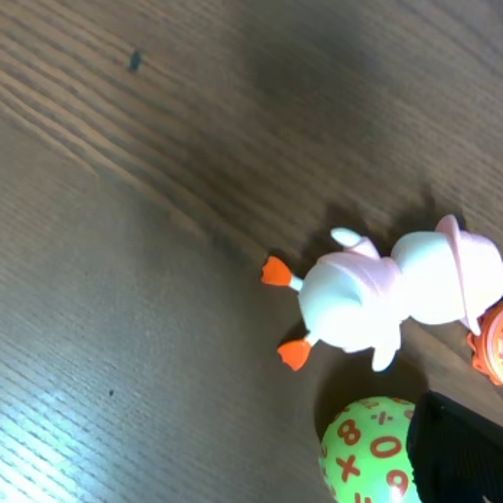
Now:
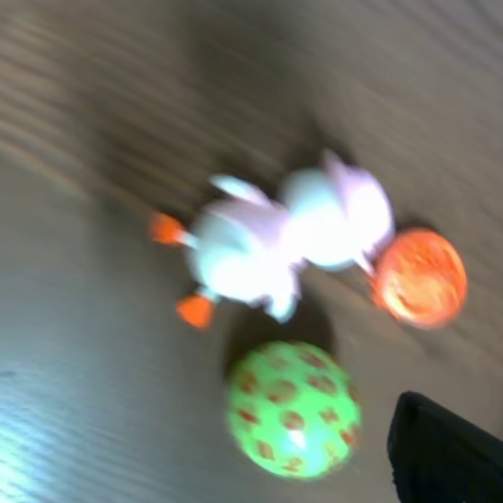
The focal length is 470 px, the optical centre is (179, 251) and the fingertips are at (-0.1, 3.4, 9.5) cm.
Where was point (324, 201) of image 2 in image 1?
[441, 264]
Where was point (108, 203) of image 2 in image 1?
[220, 241]
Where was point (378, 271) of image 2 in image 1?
[484, 336]
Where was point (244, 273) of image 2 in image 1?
[353, 324]
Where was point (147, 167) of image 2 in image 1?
[260, 210]
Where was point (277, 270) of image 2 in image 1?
[386, 326]
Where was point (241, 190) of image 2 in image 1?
[358, 244]
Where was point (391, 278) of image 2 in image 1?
[497, 345]
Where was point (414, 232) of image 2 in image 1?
out of view
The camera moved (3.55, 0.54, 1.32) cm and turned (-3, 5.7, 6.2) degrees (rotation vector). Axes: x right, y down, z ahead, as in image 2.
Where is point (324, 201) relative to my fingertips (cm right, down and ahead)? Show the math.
In image 1: (441, 264)
Lens distortion: small
Corrected for the turn = (441, 264) rotated by (3, -5.7, -6.2) degrees = (382, 215)
Parallax in x = 382 - 324 = 58 px
Pixels from centre = 382 - 179 = 203 px
Depth = (focal length · move right - pixels from centre · move ahead) / parallax = (470 · 3.55 - 203 · 1.32) / 58 = (1668.5 - 267.96) / 58 = 1400.54 / 58 = 24.1 cm
Right of the camera = (x - centre x) · depth / focal length = (324 - 179) · 24.1 / 470 = 7.4 cm
Down from the camera = (y - centre y) · depth / focal length = (201 - 251) · 24.1 / 470 = -2.6 cm
Offset = (right, down, depth) - fingertips = (7.4, -2.6, 24.1) - (-0.1, 3.4, 9.5) = (7.5, -6.0, 14.6) cm
Is that point where the fingertips would close? no
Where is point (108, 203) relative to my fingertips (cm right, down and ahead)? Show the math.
In image 1: (220, 241)
Lens distortion: small
Corrected for the turn = (220, 241) rotated by (3, -5.7, -6.2) degrees = (171, 215)
Parallax in x = 171 - 108 = 63 px
Pixels from centre = 171 - 179 = -8 px
Depth = (focal length · move right - pixels from centre · move ahead) / parallax = (470 · 3.55 - (-8) · 1.32) / 63 = (1668.5 - (-10.56)) / 63 = 1679.06 / 63 = 26.7 cm
Right of the camera = (x - centre x) · depth / focal length = (108 - 179) · 26.7 / 470 = -4.0 cm
Down from the camera = (y - centre y) · depth / focal length = (203 - 251) · 26.7 / 470 = -2.7 cm
Offset = (right, down, depth) - fingertips = (-4.0, -2.7, 26.7) - (-0.1, 3.4, 9.5) = (-3.9, -6.1, 17.2) cm
Is that point where the fingertips would close? no
